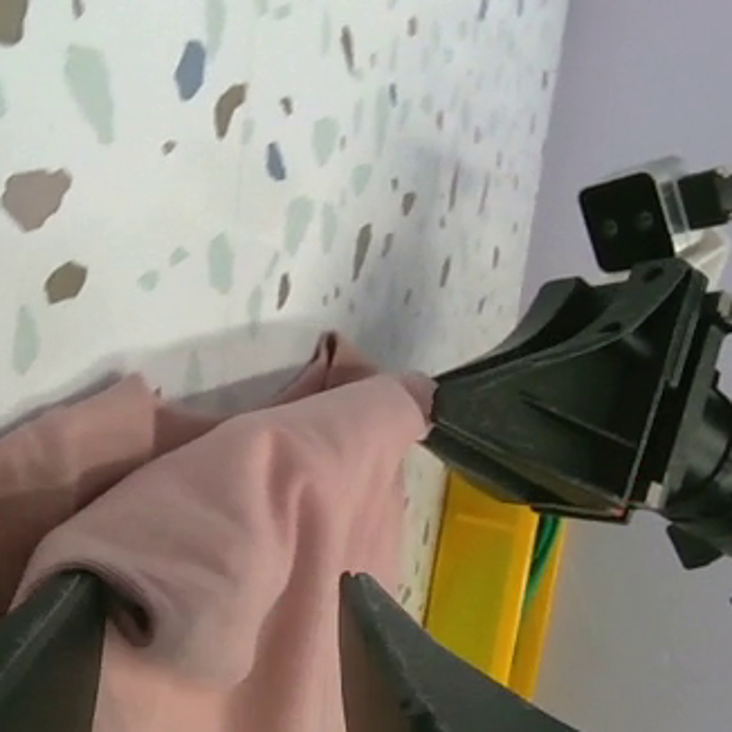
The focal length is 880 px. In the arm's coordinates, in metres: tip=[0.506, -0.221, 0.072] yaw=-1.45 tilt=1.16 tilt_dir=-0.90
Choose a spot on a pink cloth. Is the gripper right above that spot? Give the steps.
Pink cloth: at (223, 526)
Going straight down, the gripper lands at: (76, 545)
Offset right in the picture ≈ 0.029 m
Offset up in the picture ≈ -0.004 m
Picture right, in the arm's axes = (cos(yaw), sin(yaw)) = (cos(-1.45), sin(-1.45)) = (0.121, -0.993)
Picture up, in the arm's axes = (-sin(yaw), cos(yaw)) = (0.993, 0.121)
Move = offset right × picture right + offset up × picture up = 0.029 × (0.121, -0.993) + (-0.004) × (0.993, 0.121) = (0.000, -0.029) m
New position = tip + move = (0.506, -0.221) + (0.000, -0.029) = (0.506, -0.250) m
Distance to move = √(0.000² + (-0.029)²) = 0.029 m
Lined up (within 0.02 m)? 0.029 ≥ 0.02, so no
